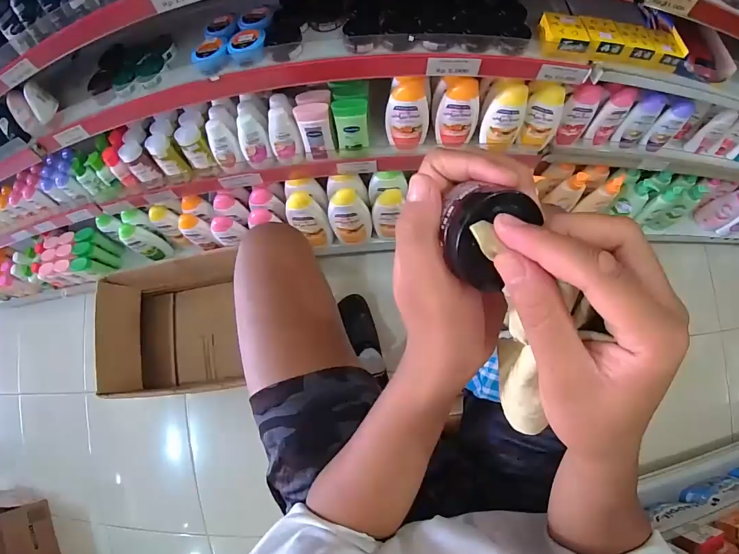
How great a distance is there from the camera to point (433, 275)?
18.9cm

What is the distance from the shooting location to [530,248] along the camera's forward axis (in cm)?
15.7

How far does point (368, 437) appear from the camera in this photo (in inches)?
11.20

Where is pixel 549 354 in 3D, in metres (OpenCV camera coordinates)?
(0.073, 0.031, 0.158)

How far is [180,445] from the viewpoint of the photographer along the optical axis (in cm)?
216.9

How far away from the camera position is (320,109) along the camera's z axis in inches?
24.21

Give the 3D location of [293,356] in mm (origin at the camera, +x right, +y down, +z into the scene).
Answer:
(-82, 82, 438)

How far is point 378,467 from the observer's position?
27.7 cm

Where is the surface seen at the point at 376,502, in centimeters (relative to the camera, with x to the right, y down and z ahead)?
(-0.2, 16.8, 28.6)

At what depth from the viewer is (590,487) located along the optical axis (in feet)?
0.662

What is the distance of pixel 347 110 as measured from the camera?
2.067 feet

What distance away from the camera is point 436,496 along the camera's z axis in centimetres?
39.5
